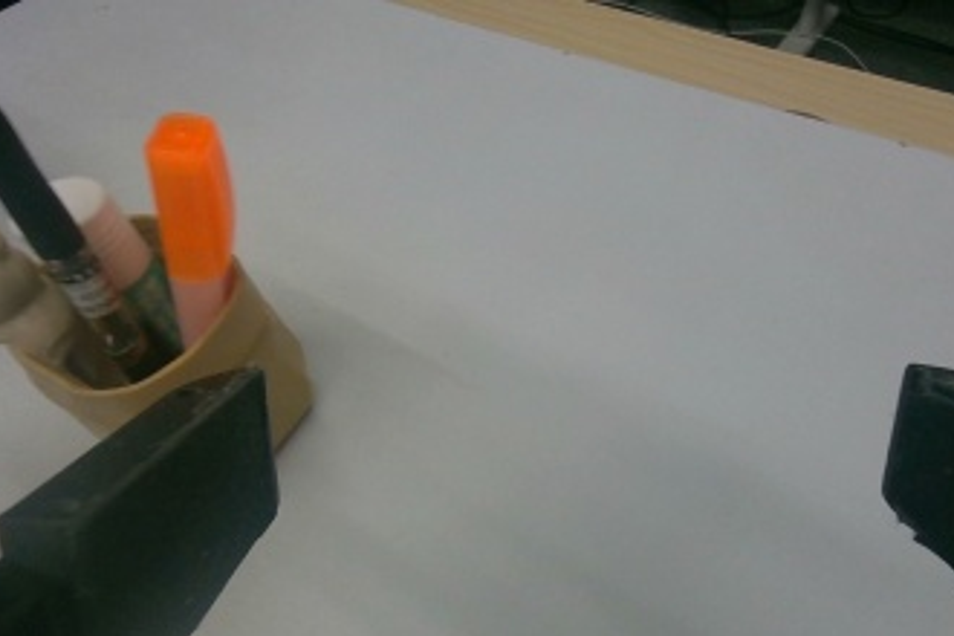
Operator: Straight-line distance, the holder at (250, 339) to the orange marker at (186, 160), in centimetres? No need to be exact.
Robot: Straight line: 6cm.
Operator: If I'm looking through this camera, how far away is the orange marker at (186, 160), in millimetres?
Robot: Maybe 157mm.
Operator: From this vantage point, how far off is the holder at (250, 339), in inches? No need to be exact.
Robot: Roughly 8in.
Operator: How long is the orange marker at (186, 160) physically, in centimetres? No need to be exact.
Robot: Probably 6cm.
